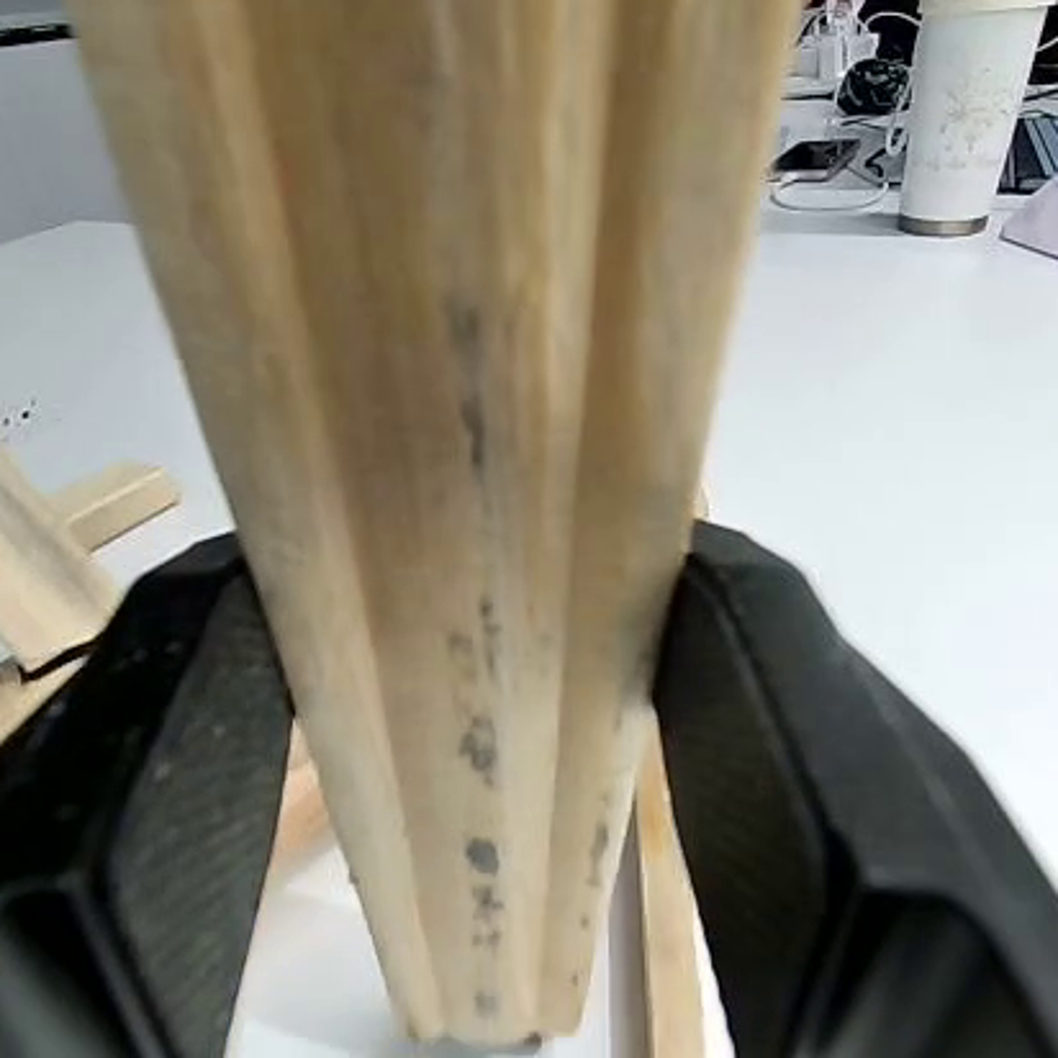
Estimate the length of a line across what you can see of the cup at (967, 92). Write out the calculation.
Real size ≈ 7.3 cm
Opposite edges: (912, 75), (1018, 108)
Size in the image = √((1018 − 912)² + (108 − 75)²) = 111 px
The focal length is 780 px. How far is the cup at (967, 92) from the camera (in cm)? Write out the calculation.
Depth = focal length × real size / size in the image = 780 × 7.3 / 111 = 51.3 cm
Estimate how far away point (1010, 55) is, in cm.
51.9
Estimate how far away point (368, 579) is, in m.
0.071
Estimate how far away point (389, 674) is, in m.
0.079
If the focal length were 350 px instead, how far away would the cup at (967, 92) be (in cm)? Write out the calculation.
Depth = focal length × real size / size in the image = 350 × 7.3 / 111 = 23.0 cm
